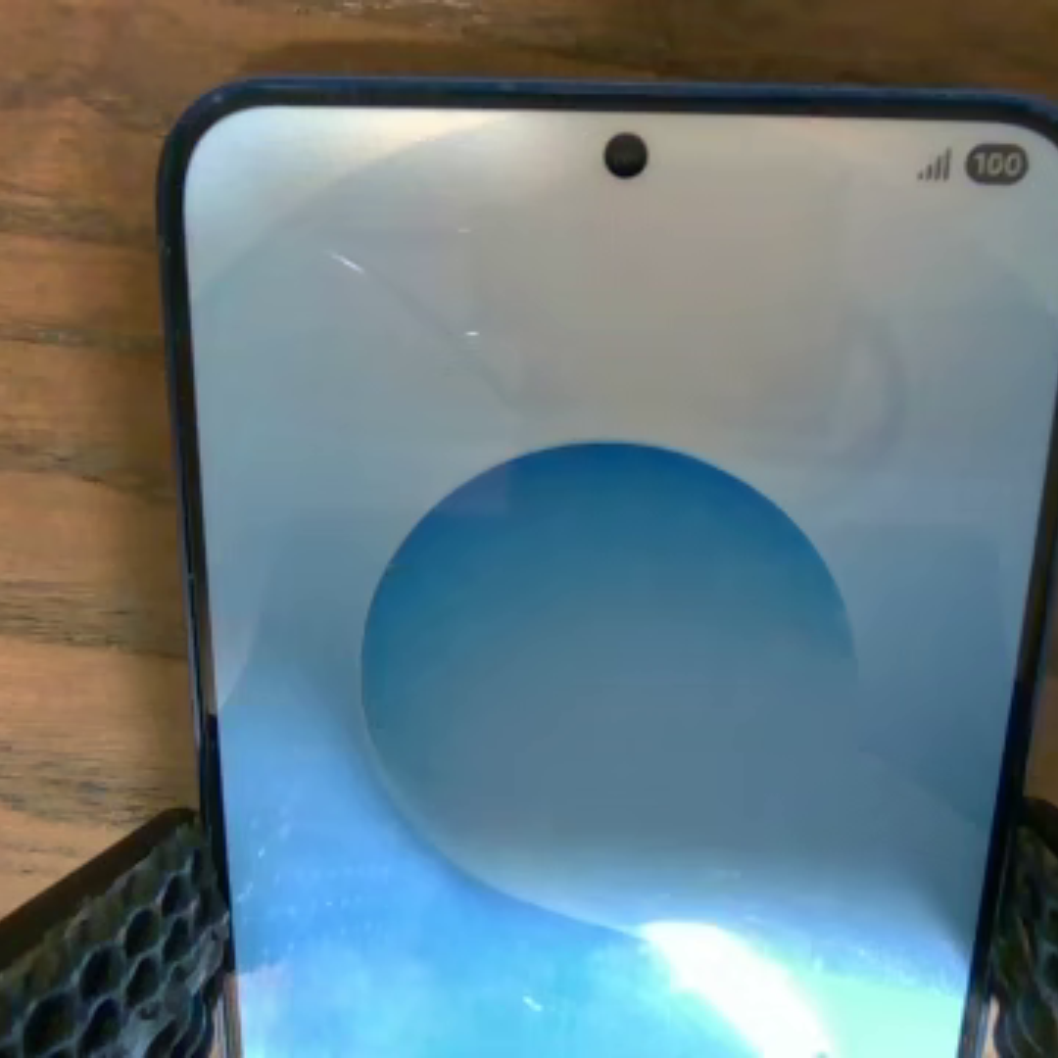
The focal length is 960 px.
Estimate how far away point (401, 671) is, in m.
0.082
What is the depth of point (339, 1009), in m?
0.092
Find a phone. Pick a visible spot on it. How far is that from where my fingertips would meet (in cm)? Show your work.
Where the fingertips would meet: pixel (573, 868), depth ≈ 9.5 cm
Phone: pixel (630, 339), depth ≈ 7.4 cm
Forward = object depth - fingertip depth = 7.4 - 9.5 = -2.1 cm
Right of the fingertips ≈ 0.5 cm
Down from the fingertips ≈ -4.8 cm
Total distance = √(forward² + right² + down²) = √((-2.1)² + 0.5² + (-4.8)²) = 5.3 cm
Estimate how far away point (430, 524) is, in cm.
7.8
